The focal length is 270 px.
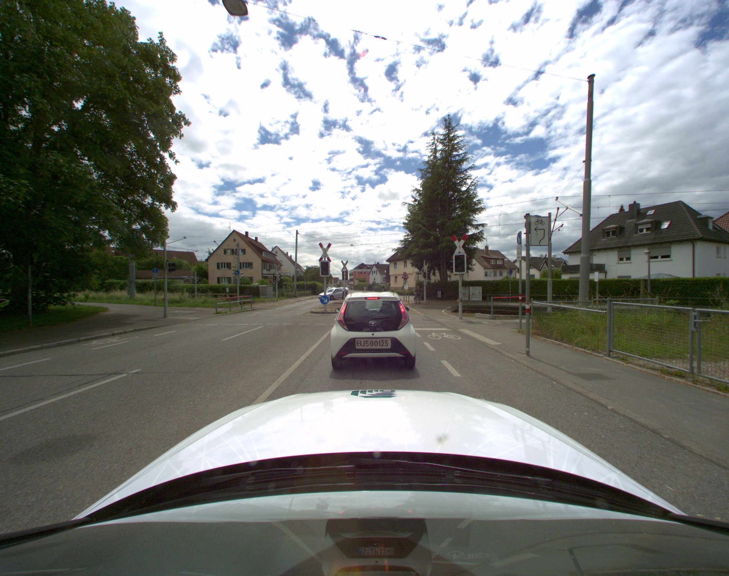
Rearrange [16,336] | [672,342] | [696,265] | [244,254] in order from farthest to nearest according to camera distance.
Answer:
[244,254]
[696,265]
[16,336]
[672,342]

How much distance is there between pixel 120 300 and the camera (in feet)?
79.2

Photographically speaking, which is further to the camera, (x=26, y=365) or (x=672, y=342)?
(x=672, y=342)

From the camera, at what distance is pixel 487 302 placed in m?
24.7

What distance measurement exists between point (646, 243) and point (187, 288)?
182 feet

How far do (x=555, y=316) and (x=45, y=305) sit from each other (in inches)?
833

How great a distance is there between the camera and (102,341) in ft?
28.2

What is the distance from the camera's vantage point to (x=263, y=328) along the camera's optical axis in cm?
1063

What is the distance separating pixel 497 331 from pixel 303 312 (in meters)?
12.2

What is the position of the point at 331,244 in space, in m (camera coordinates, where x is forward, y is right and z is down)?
(17.59, -2.44, -2.67)

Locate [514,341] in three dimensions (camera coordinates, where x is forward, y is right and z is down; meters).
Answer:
(7.49, 3.97, 1.48)

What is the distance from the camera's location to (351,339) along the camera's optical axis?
4901mm

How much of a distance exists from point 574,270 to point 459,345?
35.7m

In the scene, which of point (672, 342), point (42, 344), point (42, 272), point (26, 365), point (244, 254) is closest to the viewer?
point (26, 365)

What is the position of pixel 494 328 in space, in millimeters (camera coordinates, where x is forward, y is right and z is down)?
(10051, 4581, 1517)

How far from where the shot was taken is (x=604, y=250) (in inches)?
1292

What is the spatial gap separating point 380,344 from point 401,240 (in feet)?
76.5

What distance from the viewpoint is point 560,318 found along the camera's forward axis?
7.55 meters

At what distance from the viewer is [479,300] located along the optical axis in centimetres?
2592

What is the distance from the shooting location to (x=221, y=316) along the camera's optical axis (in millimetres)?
16053

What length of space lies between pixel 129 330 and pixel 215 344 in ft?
17.5

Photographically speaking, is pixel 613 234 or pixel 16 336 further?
pixel 613 234

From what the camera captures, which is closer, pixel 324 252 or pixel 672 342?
pixel 672 342
